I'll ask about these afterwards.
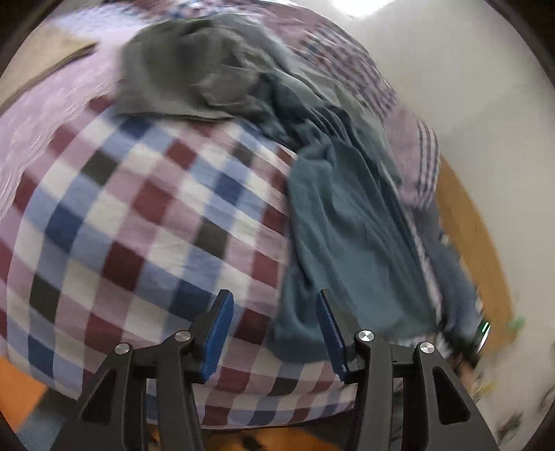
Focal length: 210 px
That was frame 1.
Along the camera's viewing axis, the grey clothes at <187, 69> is 17 centimeters out.
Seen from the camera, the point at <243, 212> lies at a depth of 19 centimeters.
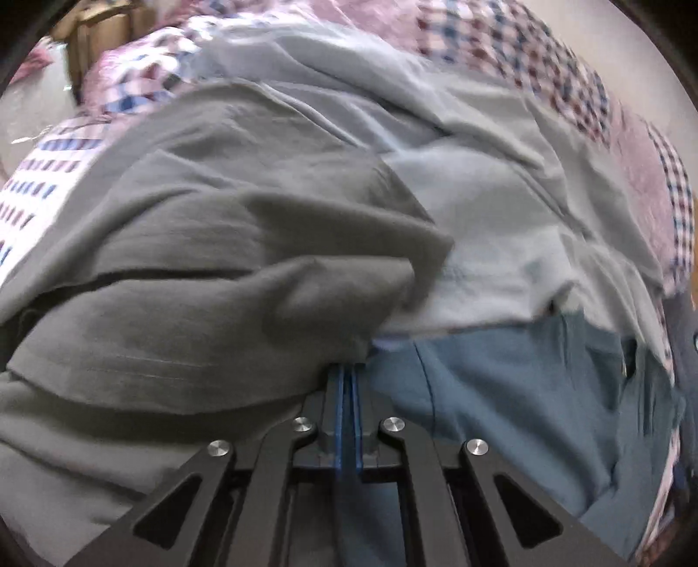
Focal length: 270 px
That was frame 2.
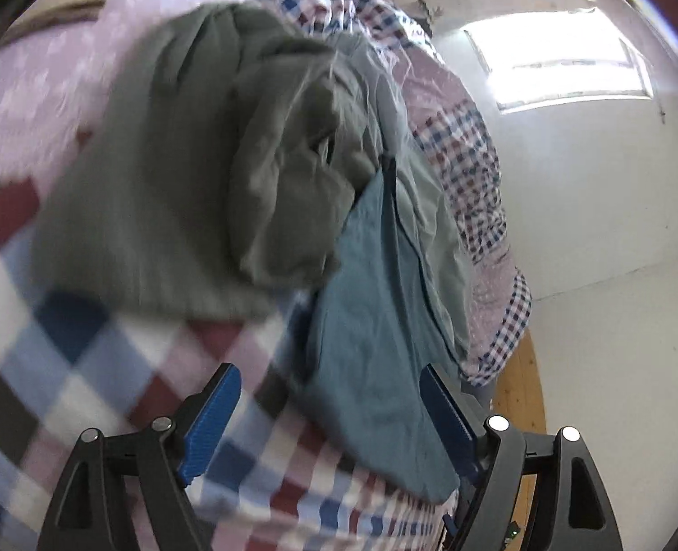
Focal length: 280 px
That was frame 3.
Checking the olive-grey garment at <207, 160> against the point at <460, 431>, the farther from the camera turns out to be the olive-grey garment at <207, 160>.
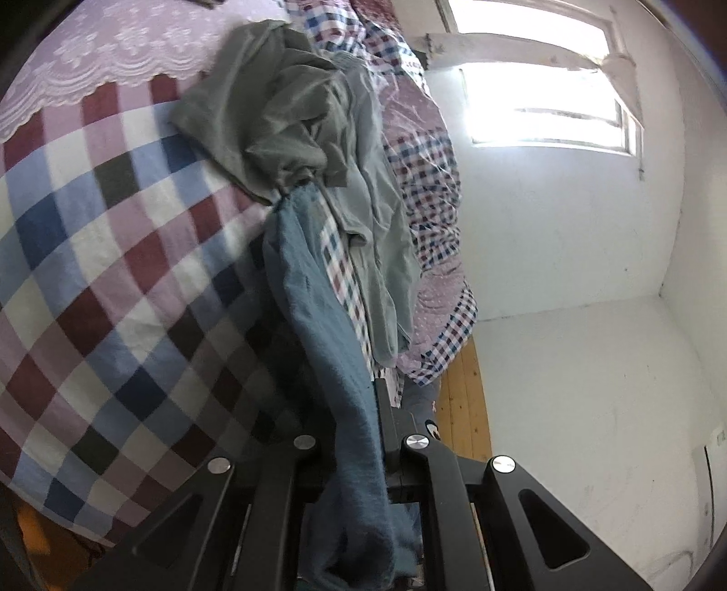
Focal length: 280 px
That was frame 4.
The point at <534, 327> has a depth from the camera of 164 centimeters.
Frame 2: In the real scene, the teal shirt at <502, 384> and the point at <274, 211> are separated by 16 centimeters, point to point.
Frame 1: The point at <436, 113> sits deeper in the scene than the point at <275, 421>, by 84 centimeters.
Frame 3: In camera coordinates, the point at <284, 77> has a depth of 11 centimeters.
